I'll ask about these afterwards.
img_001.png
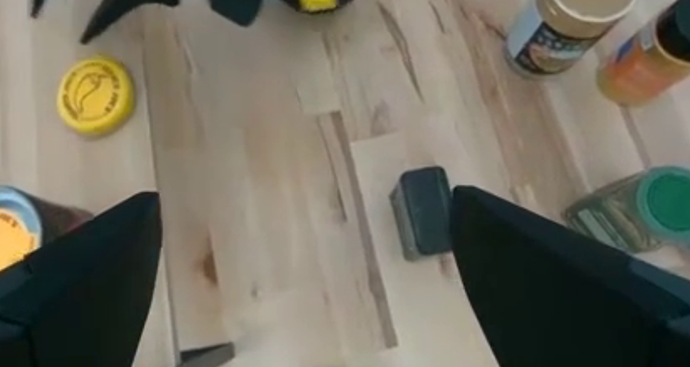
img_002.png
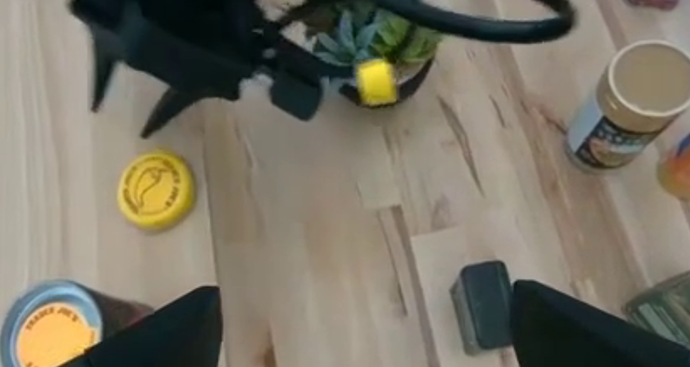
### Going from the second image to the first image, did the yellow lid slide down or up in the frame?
Up.

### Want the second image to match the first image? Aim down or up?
Down.

